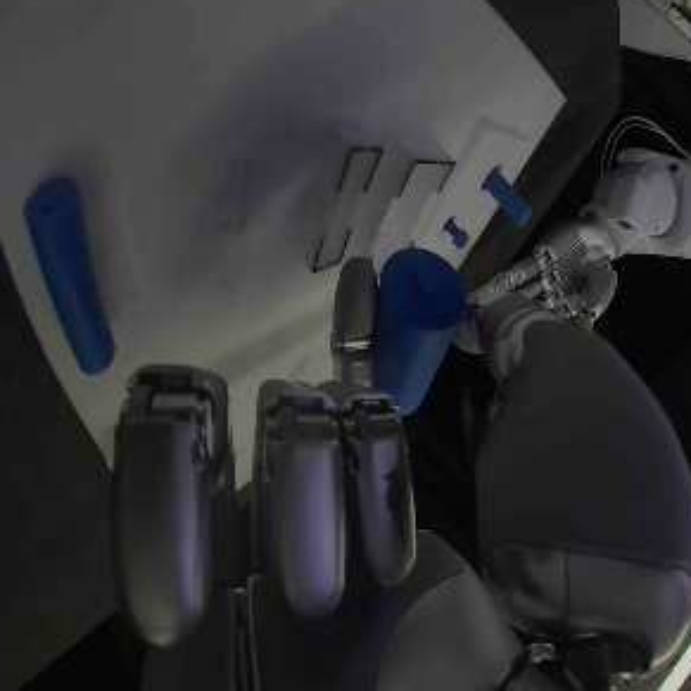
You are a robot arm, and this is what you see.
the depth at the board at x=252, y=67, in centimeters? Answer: I'd estimate 7.7 cm.
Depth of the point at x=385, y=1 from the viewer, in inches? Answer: 3.3 in, roughly.
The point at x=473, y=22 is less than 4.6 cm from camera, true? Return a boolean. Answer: false
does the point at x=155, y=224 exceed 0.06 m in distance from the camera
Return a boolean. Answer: true
